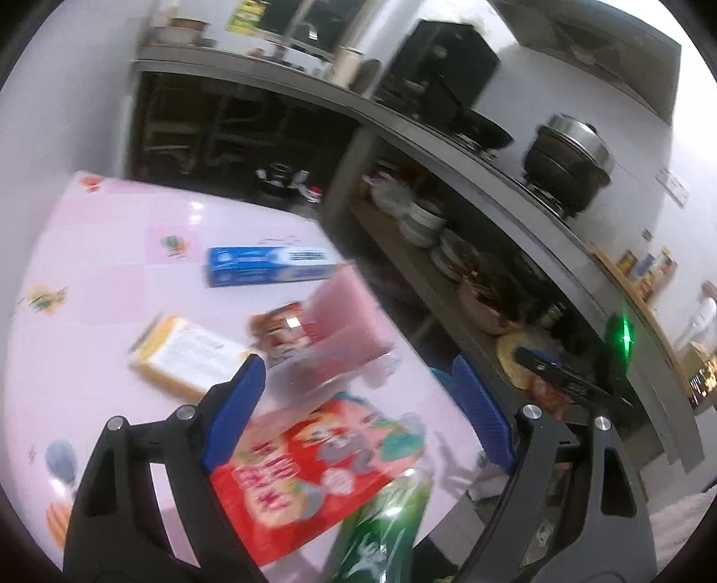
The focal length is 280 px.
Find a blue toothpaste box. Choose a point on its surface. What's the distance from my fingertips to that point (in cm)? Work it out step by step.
Where the fingertips would meet: pixel (360, 357), depth ≈ 13.1 cm
Blue toothpaste box: pixel (230, 266), depth ≈ 33.7 cm
Forward = object depth - fingertip depth = 33.7 - 13.1 = 20.6 cm
Right of the fingertips ≈ -17.3 cm
Down from the fingertips ≈ -6.1 cm
Distance = sqrt(forward^2 + right^2 + down^2) = sqrt(20.6^2 + (-17.3)^2 + (-6.1)^2) = 27.6 cm
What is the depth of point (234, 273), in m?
0.343
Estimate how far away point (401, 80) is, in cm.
118.8
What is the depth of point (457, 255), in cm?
90.6
